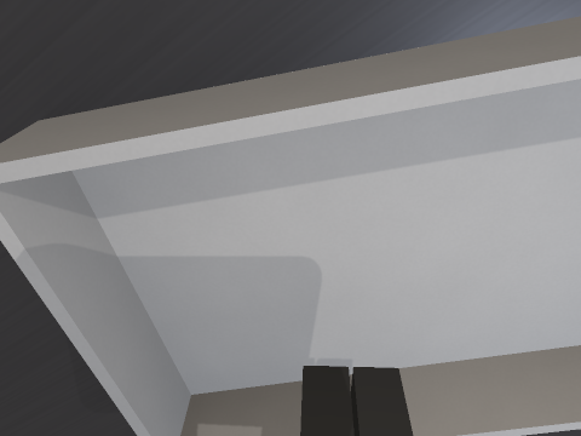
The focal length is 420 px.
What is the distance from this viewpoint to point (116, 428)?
156 millimetres

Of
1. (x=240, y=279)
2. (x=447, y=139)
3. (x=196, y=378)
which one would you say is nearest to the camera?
(x=447, y=139)

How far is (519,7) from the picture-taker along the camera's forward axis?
79mm

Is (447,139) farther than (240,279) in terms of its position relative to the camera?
No

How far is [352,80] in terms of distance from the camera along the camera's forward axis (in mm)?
72

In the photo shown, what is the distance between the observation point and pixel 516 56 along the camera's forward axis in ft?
0.21

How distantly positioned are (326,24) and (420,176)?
39 millimetres

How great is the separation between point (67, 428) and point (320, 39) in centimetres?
16.1

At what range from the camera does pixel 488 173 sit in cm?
9.5

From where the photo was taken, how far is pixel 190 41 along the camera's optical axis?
0.09 metres

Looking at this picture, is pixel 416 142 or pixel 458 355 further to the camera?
pixel 458 355

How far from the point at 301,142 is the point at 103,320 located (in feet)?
0.20

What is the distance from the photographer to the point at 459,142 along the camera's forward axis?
91mm

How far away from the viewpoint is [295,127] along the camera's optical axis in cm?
6.6

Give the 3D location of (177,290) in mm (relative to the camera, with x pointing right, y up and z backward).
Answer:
(-31, -20, -116)

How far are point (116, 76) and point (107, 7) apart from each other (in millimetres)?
13

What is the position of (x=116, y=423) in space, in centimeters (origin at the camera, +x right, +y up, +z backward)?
(-6.3, -7.5, -15.5)
